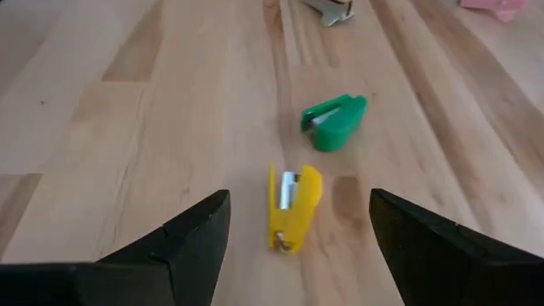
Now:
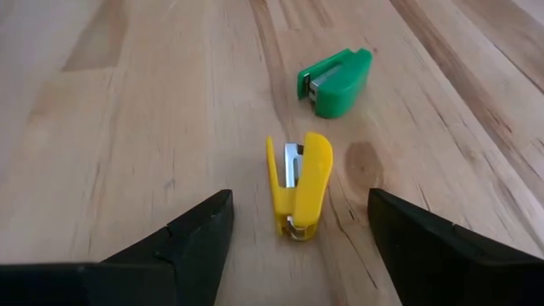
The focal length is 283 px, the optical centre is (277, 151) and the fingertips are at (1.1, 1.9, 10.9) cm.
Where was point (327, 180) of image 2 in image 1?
[315, 206]
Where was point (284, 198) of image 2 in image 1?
[278, 217]
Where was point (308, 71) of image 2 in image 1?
[312, 110]
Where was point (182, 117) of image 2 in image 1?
[200, 135]
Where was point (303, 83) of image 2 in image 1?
[306, 119]
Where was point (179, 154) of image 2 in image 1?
[195, 168]
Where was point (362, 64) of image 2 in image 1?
[358, 109]
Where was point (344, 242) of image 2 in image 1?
[322, 259]
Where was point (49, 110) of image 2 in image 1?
[89, 113]
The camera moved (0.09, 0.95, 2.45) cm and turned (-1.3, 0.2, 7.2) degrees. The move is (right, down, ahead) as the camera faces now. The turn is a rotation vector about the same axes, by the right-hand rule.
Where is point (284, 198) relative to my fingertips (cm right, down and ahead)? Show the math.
Same point in image 1: (278, 217)
Lens distortion: small
Corrected for the turn = (278, 217) rotated by (1.3, -0.2, -7.2) degrees = (285, 210)
Parallax in y = 210 - 198 = 12 px
Pixels from centre = 210 - 151 = 59 px
Depth = (focal length × move down - pixels from centre × move ahead) / parallax = (283 × 0.95 - 59 × 2.45) / 12 = (268.85 - 144.55) / 12 = 124.3 / 12 = 10.4 cm
Right of the camera = (x - centre x) × depth / focal length = (284 - 277) × 10.4 / 283 = 0.3 cm
Down from the camera = (y - centre y) × depth / focal length = (198 - 151) × 10.4 / 283 = 1.7 cm
Offset = (right, down, depth) - fingertips = (0.3, 1.7, 10.4) - (1.1, 1.9, 10.9) = (-0.8, -0.2, -0.5) cm
Between the fingers? yes
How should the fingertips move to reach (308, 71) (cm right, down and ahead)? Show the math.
Same point in image 1: (312, 110)
Lens distortion: small
Corrected for the turn = (312, 110) rotated by (1.3, -0.2, -7.2) degrees = (305, 99)
Parallax in y = 99 - 71 = 28 px
Pixels from centre = 99 - 151 = -52 px
Depth = (focal length × move down - pixels from centre × move ahead) / parallax = (283 × 0.95 - (-52) × 2.45) / 28 = (268.85 - (-127.4)) / 28 = 396.25 / 28 = 14.2 cm
Right of the camera = (x - centre x) × depth / focal length = (308 - 277) × 14.2 / 283 = 1.6 cm
Down from the camera = (y - centre y) × depth / focal length = (71 - 151) × 14.2 / 283 = -4.0 cm
Offset = (right, down, depth) - fingertips = (1.6, -4.0, 14.2) - (1.1, 1.9, 10.9) = (0.5, -5.9, 3.3) cm
Between the fingers? no
